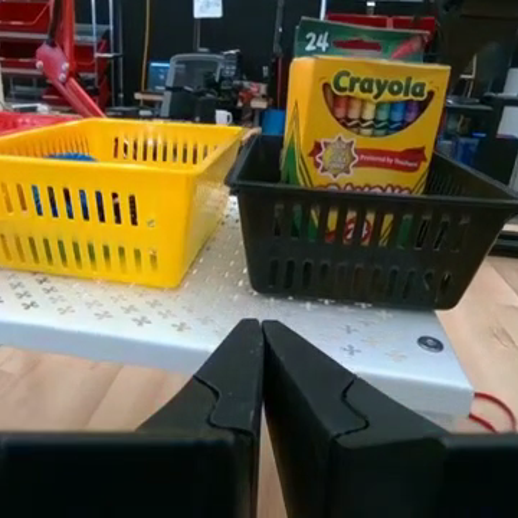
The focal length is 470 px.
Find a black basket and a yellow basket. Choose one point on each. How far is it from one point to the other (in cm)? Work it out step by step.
Black basket: pixel (403, 271), depth ~ 18.9 cm
Yellow basket: pixel (111, 217), depth ~ 19.3 cm
Difference across the image ~ 12.1 cm
Depth difference = 19.3 - 18.9 = 0.4 cm
Total distance = sqrt(difference across the image**2 + depth difference**2) = sqrt(12.1**2 + 0.4**2) = 12.1 cm
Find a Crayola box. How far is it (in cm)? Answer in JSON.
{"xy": [364, 102], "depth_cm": 22.2}
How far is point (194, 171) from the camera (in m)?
0.178
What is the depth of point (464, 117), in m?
3.496
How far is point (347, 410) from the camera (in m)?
0.064
